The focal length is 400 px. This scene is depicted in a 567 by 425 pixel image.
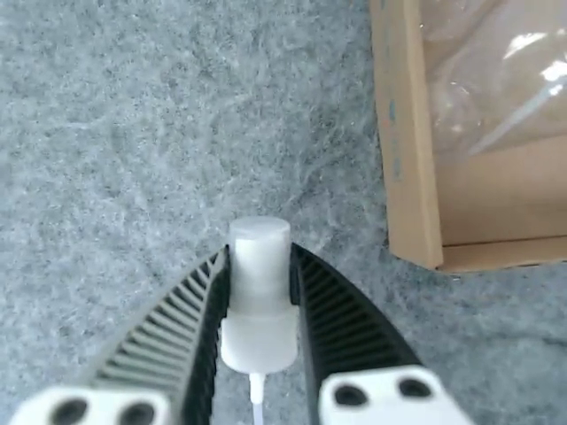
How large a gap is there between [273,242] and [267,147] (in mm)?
70

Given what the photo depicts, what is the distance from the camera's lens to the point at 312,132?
0.18 metres

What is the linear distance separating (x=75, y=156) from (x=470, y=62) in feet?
0.59

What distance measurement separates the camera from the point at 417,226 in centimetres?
13.8

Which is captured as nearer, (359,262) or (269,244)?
(269,244)

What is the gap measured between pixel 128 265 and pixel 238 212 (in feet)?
0.18

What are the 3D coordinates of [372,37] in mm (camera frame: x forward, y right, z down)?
(180, 40, -80)

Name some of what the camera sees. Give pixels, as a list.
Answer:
- cardboard box (407,142)

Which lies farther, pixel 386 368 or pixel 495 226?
pixel 495 226

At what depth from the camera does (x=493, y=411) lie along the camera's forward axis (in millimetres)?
179

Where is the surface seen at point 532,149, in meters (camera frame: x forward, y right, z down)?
(0.181, 0.113, -0.030)

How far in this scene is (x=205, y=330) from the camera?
96 mm

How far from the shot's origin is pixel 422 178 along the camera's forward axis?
0.13 m

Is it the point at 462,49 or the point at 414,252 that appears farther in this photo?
the point at 462,49

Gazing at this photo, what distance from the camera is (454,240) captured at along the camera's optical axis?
0.18m

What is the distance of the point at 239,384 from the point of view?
0.595 ft

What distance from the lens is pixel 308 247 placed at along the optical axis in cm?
18.0

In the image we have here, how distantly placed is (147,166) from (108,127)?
25mm
